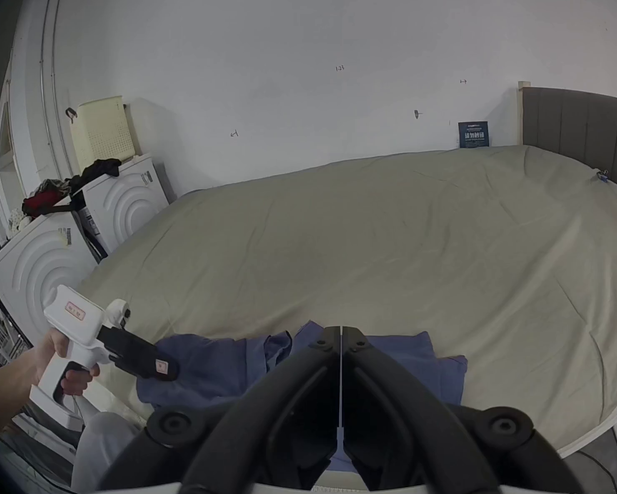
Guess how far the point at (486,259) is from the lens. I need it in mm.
I'd say 328 mm.
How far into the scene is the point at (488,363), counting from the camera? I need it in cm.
Estimated at 20.0 cm.
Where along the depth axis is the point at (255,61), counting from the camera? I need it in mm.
About 958 mm from the camera.
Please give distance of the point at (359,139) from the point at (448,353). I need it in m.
They're about 1.091 m apart.
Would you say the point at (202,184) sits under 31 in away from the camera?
No.
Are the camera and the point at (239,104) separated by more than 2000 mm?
No.
